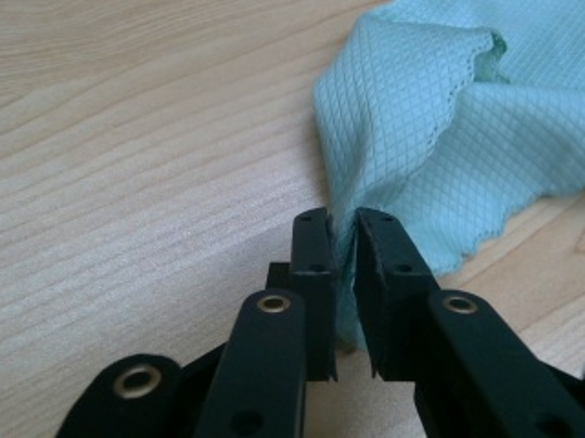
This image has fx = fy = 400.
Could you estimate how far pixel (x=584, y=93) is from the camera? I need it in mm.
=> about 119 millimetres
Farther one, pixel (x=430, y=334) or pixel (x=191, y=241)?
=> pixel (x=191, y=241)
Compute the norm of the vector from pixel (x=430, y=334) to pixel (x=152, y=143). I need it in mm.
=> about 104 millimetres
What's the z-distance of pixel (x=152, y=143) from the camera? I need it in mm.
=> about 130 millimetres
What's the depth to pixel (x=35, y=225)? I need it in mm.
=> about 115 millimetres
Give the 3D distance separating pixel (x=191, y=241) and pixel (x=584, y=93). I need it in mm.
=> about 128 millimetres
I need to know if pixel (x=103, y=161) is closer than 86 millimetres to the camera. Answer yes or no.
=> no
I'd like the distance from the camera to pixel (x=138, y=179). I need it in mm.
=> about 124 millimetres
